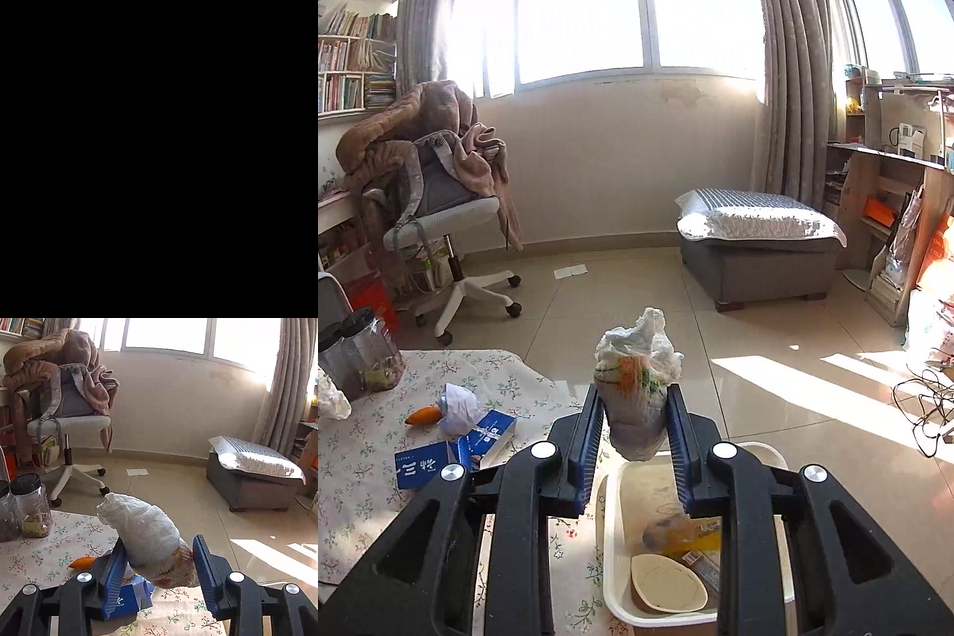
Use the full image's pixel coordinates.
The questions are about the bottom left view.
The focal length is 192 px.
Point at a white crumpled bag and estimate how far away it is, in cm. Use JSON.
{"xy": [143, 531], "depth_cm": 10.3}
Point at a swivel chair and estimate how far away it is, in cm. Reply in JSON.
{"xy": [68, 425], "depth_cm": 84.6}
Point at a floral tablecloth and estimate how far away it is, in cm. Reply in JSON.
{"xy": [9, 568], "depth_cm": 33.8}
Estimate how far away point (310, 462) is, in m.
1.40
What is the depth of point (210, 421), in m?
1.67
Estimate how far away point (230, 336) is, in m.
1.25
